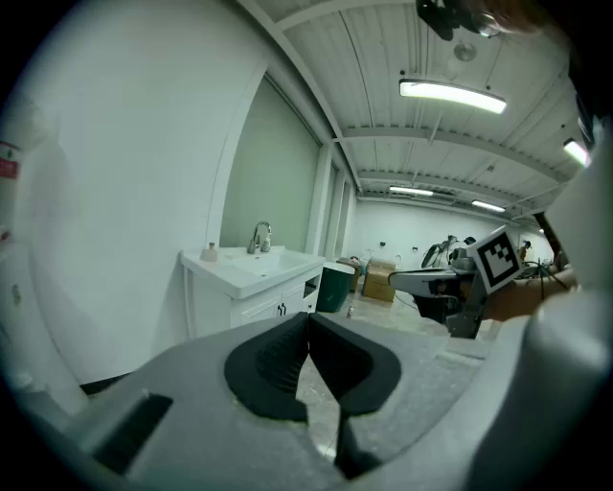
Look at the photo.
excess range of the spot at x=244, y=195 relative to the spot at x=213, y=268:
55cm
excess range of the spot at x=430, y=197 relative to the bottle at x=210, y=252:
288cm
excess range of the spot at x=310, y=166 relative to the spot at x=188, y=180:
146cm
